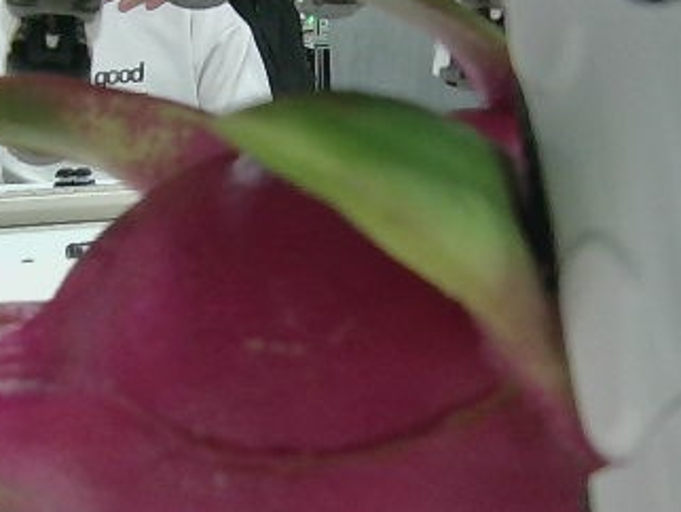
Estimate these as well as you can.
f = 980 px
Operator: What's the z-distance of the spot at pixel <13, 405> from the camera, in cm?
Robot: roughly 11.0cm
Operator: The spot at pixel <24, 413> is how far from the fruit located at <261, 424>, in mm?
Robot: roughly 28mm
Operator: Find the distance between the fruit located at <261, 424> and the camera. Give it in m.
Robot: roughly 0.104m
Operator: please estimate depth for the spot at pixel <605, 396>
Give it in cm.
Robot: roughly 7.4cm
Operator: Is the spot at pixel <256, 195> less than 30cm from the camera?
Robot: yes
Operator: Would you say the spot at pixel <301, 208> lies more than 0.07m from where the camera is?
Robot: yes
